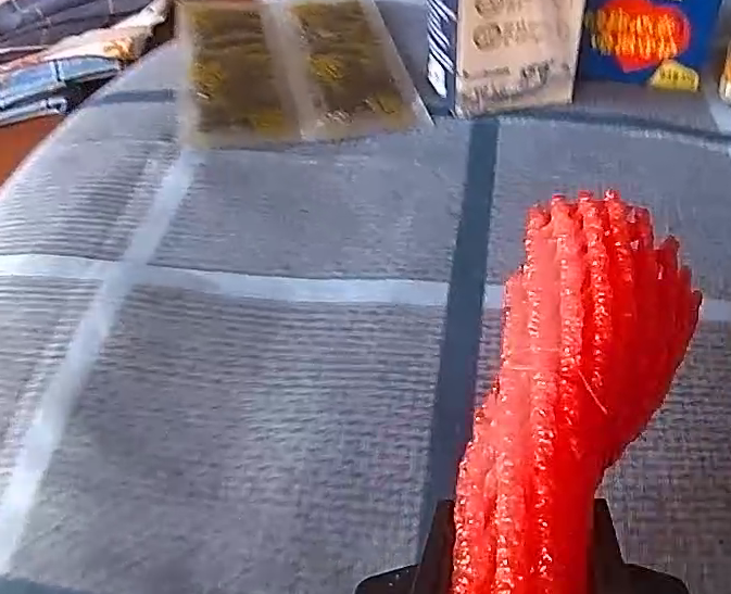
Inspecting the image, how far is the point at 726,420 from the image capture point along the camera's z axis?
0.154m

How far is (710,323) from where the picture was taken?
0.584ft

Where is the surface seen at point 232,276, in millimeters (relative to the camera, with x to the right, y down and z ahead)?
(-40, -7, 200)

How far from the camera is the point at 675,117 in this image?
0.258m

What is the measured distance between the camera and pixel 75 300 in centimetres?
19.3

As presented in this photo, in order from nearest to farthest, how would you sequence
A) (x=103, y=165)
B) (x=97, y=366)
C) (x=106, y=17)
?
1. (x=97, y=366)
2. (x=103, y=165)
3. (x=106, y=17)

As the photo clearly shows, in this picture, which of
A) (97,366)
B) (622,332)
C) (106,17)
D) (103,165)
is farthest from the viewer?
(106,17)

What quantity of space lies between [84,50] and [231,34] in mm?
583

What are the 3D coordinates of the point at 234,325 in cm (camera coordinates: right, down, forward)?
(-3.7, 0.7, 18.6)

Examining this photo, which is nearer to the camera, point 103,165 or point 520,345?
point 520,345

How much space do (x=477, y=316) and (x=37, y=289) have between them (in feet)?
0.454

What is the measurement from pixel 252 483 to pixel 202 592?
29 millimetres

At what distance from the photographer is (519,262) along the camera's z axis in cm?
20.2

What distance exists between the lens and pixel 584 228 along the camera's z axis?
0.454ft

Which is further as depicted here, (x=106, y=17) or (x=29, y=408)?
(x=106, y=17)

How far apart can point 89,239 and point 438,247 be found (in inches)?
4.55

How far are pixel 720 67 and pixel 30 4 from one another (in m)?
0.909

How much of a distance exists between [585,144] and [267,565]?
18.9 centimetres

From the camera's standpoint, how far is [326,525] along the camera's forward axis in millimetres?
144

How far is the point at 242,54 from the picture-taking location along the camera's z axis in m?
0.284

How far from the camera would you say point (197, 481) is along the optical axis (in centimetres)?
15.1

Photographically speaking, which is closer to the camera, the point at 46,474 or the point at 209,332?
the point at 46,474

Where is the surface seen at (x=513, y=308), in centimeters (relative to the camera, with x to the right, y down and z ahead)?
(2.9, 0.2, 12.9)
